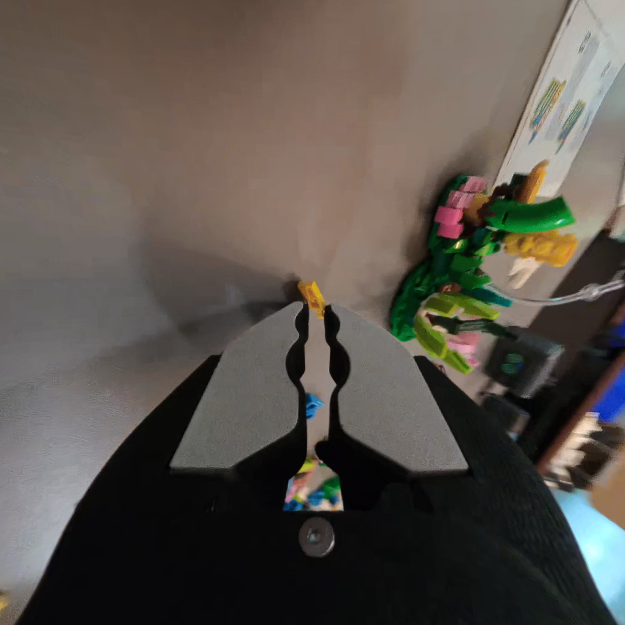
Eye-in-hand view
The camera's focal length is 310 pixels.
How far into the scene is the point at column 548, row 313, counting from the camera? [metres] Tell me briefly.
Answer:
0.527 meters from the camera.
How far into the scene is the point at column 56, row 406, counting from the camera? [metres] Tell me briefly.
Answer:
0.100 meters from the camera.
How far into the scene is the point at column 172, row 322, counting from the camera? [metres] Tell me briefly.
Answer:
0.112 meters from the camera.
